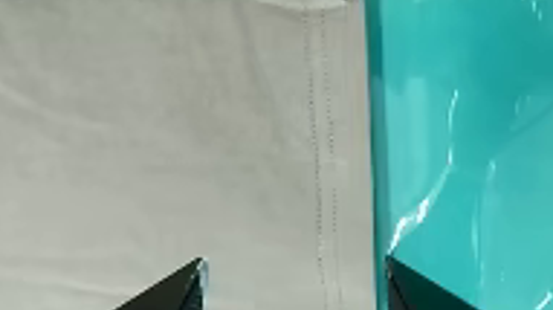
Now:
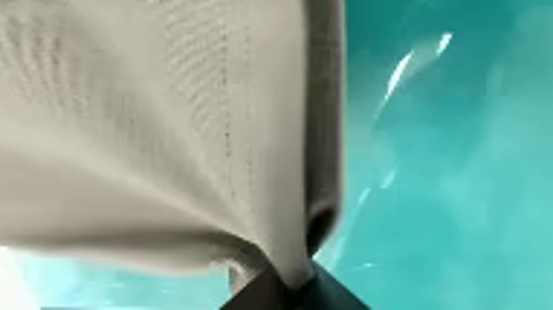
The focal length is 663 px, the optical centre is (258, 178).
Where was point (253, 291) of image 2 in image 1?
on the gripper
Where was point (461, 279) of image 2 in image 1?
out of view
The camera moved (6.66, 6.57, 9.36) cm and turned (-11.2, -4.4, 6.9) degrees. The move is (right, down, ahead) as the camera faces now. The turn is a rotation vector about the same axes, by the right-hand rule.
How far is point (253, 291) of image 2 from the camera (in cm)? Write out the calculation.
Same point in image 1: it moves with the camera, so can't triangulate
Depth by eye ≈ 14.6 cm
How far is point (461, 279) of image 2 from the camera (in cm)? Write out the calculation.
Same point in image 1: out of view, so can't triangulate
Depth by eye ≈ 26.6 cm
